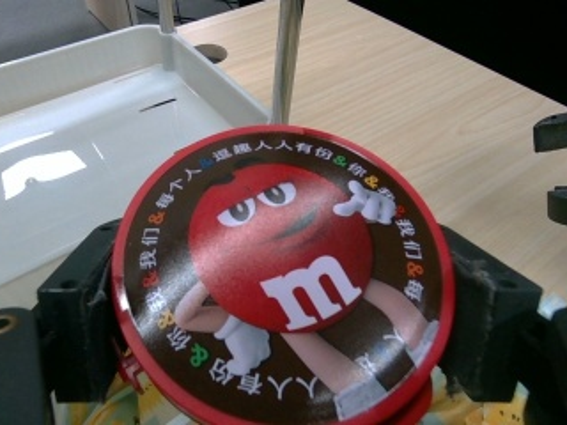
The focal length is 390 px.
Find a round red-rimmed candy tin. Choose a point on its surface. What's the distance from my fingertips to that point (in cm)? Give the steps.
Where the fingertips would meet: at (268, 238), depth ≈ 11.4 cm
Round red-rimmed candy tin: at (284, 280), depth ≈ 7.3 cm
Ahead = object depth − fingertip depth = 7.3 − 11.4 = -4.1 cm
Right of the fingertips ≈ 0.0 cm
Down from the fingertips ≈ 0.6 cm
Straight-line distance = √(ahead² + right² + down²) = √((-4.1)² + 0.0² + 0.6²) = 4.1 cm
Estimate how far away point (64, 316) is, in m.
0.068
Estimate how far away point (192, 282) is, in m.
0.073
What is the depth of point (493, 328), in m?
0.068
